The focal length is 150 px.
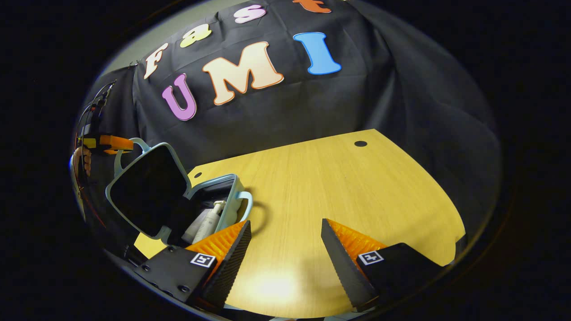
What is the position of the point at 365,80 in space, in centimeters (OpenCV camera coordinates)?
(40.3, -46.7, 53.1)

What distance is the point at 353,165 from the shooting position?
1.488ft

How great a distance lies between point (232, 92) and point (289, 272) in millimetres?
789

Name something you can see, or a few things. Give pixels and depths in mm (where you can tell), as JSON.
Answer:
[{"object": "white pump bottle", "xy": [209, 223]}, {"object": "small suitcase", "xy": [187, 196], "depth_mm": 410}, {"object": "wooden table", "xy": [339, 187], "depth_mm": 385}]

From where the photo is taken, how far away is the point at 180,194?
15.11 inches

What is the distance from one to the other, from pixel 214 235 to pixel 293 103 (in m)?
0.667

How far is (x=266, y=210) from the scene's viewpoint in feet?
1.253

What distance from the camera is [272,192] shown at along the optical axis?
1.471 feet

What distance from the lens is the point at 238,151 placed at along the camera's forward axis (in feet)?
2.577

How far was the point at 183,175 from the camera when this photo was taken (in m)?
0.410

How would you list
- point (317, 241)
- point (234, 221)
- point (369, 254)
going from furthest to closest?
1. point (234, 221)
2. point (317, 241)
3. point (369, 254)

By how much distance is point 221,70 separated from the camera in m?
0.516

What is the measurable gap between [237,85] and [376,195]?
742mm

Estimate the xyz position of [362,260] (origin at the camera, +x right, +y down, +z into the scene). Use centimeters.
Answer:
(4.9, 7.1, 5.9)

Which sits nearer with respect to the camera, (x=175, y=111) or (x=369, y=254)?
(x=369, y=254)

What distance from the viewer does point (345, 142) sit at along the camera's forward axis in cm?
61.1

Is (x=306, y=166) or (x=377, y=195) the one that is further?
(x=306, y=166)

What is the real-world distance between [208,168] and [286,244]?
2.300ft
